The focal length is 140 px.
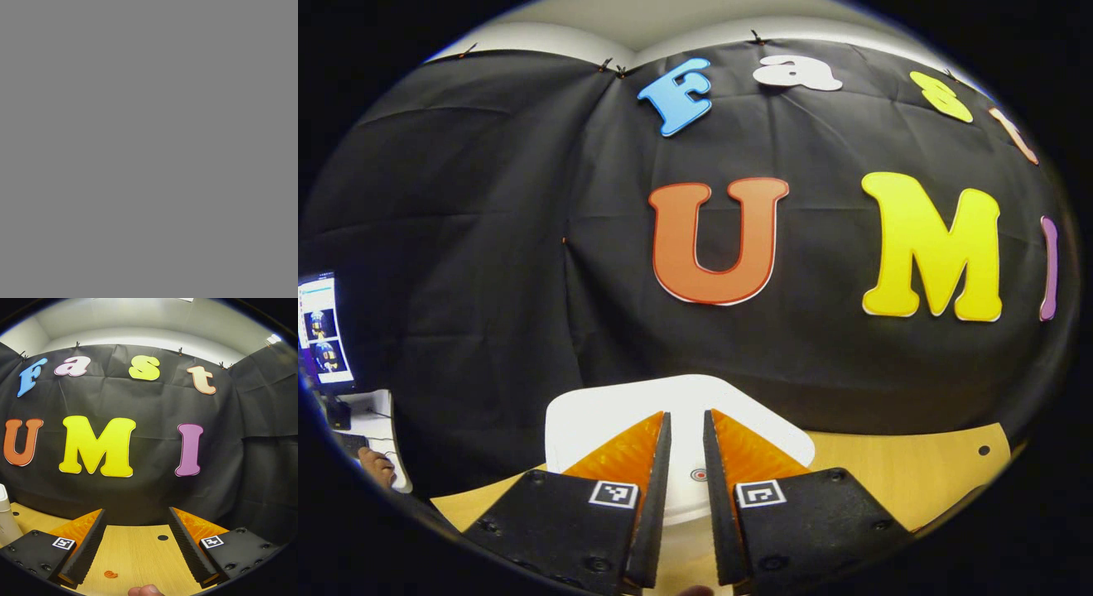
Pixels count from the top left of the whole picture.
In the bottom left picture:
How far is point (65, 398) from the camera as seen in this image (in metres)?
0.558

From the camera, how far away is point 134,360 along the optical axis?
698mm

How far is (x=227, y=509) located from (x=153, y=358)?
1276 mm

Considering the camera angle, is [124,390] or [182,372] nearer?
[124,390]

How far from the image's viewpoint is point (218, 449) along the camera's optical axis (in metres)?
0.706

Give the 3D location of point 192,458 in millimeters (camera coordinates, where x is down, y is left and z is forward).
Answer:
(67, -221, 654)

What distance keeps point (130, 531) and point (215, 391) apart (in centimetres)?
113.9

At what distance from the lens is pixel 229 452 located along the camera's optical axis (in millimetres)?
718

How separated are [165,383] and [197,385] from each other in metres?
0.226

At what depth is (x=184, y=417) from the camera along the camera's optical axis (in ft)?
2.228

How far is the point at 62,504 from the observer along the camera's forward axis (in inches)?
20.83

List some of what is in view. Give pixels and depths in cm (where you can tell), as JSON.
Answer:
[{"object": "small orange crumpled scrap", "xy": [110, 574]}, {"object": "wooden table", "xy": [137, 550], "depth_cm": 41.0}]

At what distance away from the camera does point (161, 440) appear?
0.635 metres

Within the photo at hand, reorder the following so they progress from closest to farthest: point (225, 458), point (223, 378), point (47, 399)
point (47, 399)
point (225, 458)
point (223, 378)

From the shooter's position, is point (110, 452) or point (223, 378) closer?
point (110, 452)

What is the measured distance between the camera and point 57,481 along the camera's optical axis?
0.522 metres

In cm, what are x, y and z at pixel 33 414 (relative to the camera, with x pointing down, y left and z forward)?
(-20.8, 61.0, 48.3)

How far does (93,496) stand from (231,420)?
0.978m
